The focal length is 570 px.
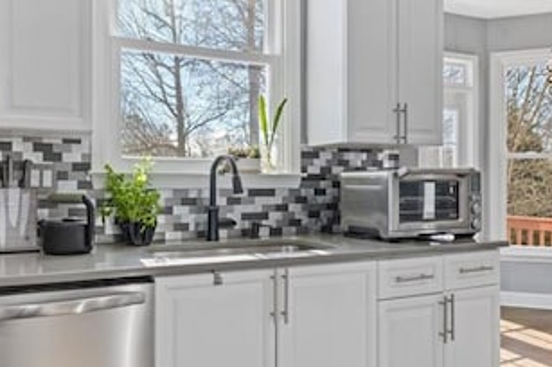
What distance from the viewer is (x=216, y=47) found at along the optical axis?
2886 mm

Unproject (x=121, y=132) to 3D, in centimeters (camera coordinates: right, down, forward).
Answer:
(-72, -24, 261)

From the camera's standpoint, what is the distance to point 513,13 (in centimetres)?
568

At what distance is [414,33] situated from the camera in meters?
3.09

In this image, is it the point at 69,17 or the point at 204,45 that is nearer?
the point at 69,17

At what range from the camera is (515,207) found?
227 inches

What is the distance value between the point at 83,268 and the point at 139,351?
33 cm

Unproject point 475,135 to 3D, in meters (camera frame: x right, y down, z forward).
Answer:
(1.90, -0.46, 5.72)

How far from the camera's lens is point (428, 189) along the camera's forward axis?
2.78 metres

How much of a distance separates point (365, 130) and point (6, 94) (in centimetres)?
169

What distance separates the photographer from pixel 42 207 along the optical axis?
7.62 feet

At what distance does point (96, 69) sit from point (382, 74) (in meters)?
1.42

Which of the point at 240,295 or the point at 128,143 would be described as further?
the point at 128,143

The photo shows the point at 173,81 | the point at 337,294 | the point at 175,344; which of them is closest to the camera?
the point at 175,344

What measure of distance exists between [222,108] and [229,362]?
135 cm

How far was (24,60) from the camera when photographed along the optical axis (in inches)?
78.9

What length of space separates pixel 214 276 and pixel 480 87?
451cm

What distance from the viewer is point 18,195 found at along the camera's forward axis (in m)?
2.23

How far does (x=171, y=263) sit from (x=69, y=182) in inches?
29.6

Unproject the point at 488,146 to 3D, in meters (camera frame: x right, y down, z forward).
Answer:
(2.02, -0.36, 5.73)

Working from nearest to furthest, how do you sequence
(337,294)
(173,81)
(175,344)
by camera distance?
(175,344) → (337,294) → (173,81)

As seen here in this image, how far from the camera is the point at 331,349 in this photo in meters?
2.29

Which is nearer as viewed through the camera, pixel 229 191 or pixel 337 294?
pixel 337 294
